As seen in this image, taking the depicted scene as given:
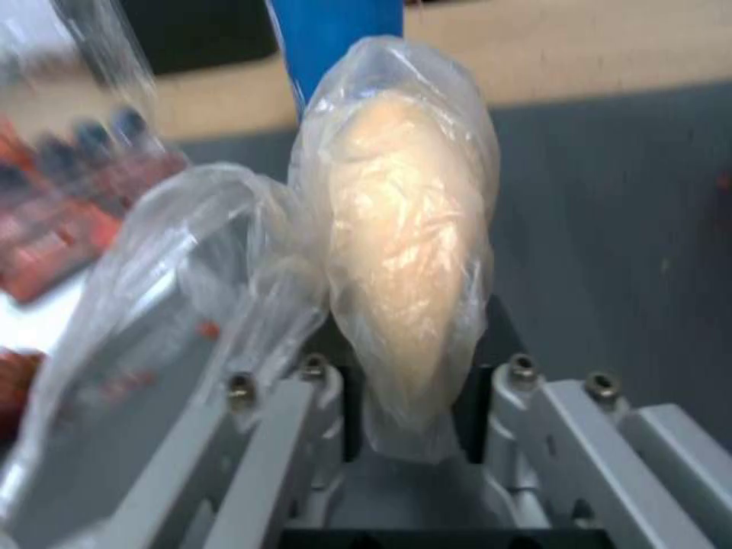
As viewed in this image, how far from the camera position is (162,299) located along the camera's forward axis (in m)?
0.18

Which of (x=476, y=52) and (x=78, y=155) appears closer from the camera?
(x=78, y=155)

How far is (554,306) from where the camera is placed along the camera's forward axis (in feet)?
0.55

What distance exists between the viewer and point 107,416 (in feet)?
0.56

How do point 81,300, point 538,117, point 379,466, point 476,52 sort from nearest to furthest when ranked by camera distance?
point 379,466
point 81,300
point 538,117
point 476,52

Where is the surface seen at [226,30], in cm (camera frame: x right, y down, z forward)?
(-15.4, -20.1, 40.3)

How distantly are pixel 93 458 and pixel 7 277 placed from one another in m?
0.11

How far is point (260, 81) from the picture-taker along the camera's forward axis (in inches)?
15.78

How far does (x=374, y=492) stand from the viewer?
0.13 metres

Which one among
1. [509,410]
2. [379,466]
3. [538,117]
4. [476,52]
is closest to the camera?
[509,410]

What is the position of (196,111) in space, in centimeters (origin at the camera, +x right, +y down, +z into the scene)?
(-17.3, -12.4, 37.2)

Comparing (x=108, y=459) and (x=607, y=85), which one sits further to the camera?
(x=607, y=85)

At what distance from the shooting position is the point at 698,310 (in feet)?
0.51

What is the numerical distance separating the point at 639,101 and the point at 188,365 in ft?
1.06

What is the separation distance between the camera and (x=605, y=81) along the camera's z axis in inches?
11.44

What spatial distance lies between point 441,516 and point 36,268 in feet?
0.78

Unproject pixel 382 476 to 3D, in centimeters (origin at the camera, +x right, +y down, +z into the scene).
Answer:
(0.6, 5.6, 13.5)

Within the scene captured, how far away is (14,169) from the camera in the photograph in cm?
22.2

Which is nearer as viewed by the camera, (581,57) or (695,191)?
(695,191)

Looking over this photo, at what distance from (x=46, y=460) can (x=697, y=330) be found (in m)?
0.28

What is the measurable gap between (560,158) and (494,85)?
0.10m

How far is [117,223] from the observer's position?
8.96 inches

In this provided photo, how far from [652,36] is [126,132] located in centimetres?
43.2
